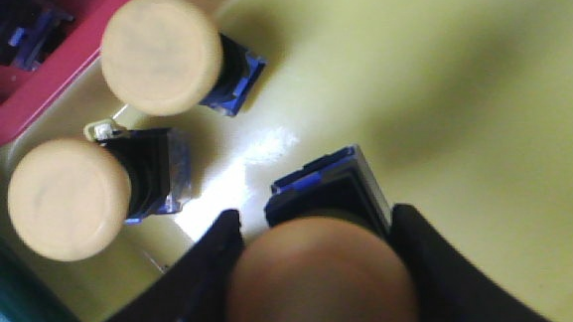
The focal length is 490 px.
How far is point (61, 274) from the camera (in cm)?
18.9
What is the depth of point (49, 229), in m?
0.15
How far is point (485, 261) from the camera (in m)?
0.22
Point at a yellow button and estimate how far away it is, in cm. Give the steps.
Pixel: (70, 187)
Edge pixels: (53, 259), (82, 141)
Span in the image = sqrt((82 - 53)^2 + (259 - 141)^2) = 122 px
True span ≈ 3.8 cm
Depth = focal length * true span / span in the image = 490 * 3.8 / 122 = 15.3 cm
